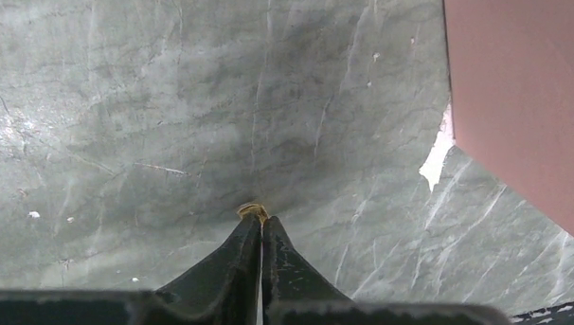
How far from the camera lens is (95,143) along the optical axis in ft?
0.417

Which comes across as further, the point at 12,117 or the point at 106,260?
the point at 106,260

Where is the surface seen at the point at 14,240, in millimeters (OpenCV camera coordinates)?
(-93, 27, 137)

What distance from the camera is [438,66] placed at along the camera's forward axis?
0.475ft

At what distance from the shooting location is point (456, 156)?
0.167 metres

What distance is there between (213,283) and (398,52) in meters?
0.098

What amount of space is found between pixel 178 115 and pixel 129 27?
29 millimetres

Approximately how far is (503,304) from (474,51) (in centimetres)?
16.9

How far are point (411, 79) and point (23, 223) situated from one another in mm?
142

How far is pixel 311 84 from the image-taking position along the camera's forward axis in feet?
0.446

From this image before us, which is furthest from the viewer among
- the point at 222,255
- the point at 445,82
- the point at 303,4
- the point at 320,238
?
the point at 320,238

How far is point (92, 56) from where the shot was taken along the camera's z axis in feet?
0.377

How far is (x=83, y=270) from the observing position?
15.0cm

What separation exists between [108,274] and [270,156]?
0.252 feet

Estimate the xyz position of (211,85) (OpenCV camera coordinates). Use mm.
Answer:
(-23, -24, 128)

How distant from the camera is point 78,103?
0.120 metres

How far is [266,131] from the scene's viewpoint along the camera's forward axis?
0.460ft

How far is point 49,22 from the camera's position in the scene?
10.8 cm

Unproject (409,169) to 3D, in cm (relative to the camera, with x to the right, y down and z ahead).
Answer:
(4.9, 0.3, 16.4)

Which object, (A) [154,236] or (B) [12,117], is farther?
(A) [154,236]

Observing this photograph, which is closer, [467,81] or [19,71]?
[19,71]

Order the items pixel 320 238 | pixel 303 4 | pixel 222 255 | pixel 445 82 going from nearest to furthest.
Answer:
pixel 222 255 < pixel 303 4 < pixel 445 82 < pixel 320 238

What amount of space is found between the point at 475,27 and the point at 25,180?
14.6 centimetres
